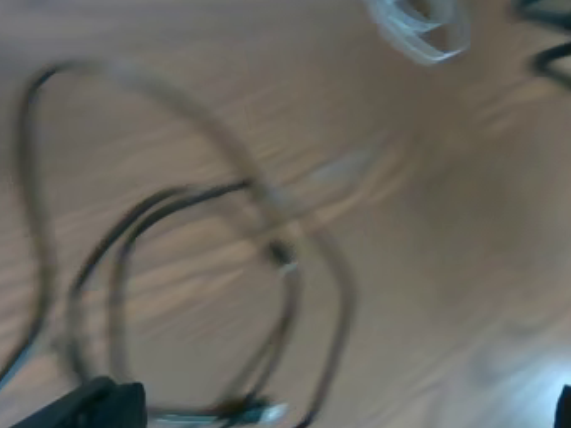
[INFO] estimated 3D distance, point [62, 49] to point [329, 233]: 9.9 inches
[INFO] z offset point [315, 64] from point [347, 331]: 3.3 inches
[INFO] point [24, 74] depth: 15.7 inches
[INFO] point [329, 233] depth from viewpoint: 19.0 inches
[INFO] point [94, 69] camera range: 16.7 inches
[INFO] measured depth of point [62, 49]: 16.4 inches
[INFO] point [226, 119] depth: 18.4 inches
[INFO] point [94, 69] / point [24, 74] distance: 1.9 inches
